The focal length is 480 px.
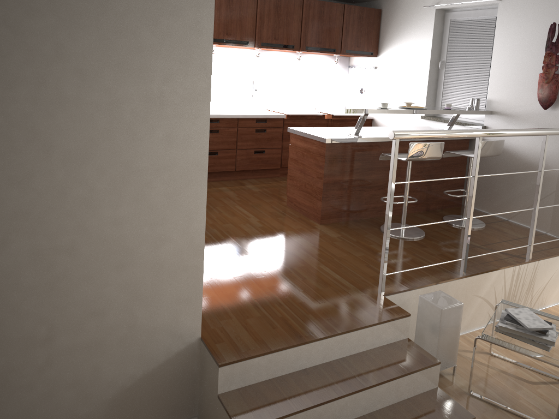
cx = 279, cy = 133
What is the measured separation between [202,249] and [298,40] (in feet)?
12.9

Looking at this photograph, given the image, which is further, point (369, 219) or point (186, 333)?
point (369, 219)

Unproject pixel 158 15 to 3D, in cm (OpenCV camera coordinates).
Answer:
(-53, -52, 210)

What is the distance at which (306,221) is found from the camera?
4367mm

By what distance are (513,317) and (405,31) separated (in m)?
4.01

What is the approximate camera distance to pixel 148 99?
6.99 feet

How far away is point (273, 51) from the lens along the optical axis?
6414 millimetres

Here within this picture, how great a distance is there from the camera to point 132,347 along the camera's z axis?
2274 millimetres

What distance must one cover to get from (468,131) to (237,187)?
288cm

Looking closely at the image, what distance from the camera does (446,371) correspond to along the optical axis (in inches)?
119

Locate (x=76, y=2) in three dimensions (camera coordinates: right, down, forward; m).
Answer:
(-0.82, -0.53, 1.93)

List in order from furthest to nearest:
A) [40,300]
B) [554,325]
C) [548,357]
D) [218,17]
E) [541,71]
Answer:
[218,17] > [541,71] > [554,325] > [548,357] > [40,300]

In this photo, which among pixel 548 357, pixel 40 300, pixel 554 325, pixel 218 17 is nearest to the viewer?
pixel 40 300

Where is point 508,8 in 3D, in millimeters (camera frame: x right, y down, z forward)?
(2280, -1241, 4760)

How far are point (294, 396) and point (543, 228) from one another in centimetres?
329

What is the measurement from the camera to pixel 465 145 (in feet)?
16.7

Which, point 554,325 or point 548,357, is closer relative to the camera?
point 548,357

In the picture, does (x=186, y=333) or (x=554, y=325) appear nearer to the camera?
(x=186, y=333)

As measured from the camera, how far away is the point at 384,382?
7.93ft

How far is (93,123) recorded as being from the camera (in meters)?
2.04

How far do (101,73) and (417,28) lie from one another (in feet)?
15.2

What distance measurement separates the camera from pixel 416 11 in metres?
5.85

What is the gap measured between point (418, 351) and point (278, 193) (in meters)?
2.76
